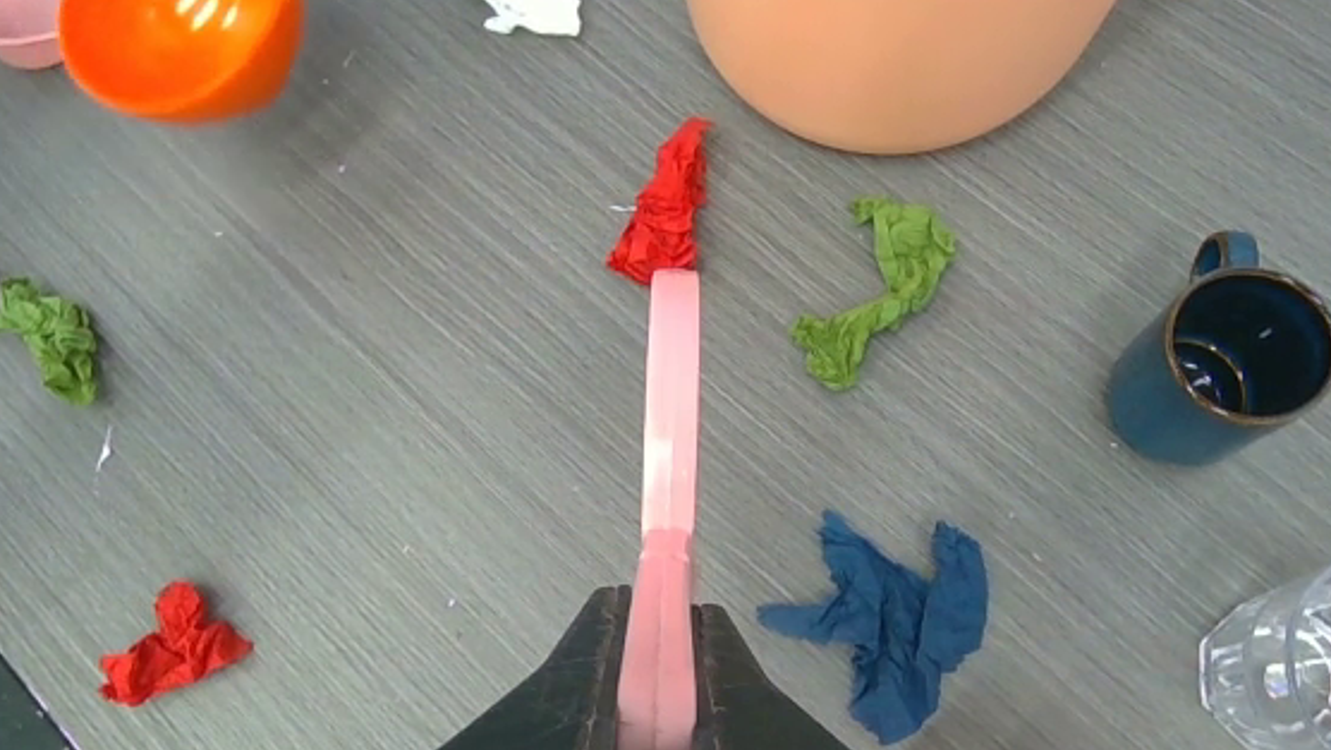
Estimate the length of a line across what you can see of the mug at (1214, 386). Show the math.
Actual size ~ 8.5 cm
Edges: (1162, 458), (1293, 278)
Size in pixels = sqrt((1293 - 1162)**2 + (458 - 278)**2) = 223 px
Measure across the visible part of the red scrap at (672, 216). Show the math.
Actual size ~ 7.3 cm
Edges: (642, 281), (703, 151)
Size in pixels = sqrt((703 - 642)**2 + (281 - 151)**2) = 144 px
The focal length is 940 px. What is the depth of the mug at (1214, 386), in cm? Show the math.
Depth = focal length * actual size / size in pixels = 940 * 8.5 / 223 = 35.8 cm
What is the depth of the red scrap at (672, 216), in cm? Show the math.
Depth = focal length * actual size / size in pixels = 940 * 7.3 / 144 = 47.7 cm
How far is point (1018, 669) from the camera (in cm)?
40.5
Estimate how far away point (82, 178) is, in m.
0.503
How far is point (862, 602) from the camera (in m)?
0.405
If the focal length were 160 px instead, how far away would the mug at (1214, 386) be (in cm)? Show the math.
Depth = focal length * actual size / size in pixels = 160 * 8.5 / 223 = 6.1 cm
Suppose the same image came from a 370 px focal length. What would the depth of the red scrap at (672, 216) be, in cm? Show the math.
Depth = focal length * actual size / size in pixels = 370 * 7.3 / 144 = 18.8 cm
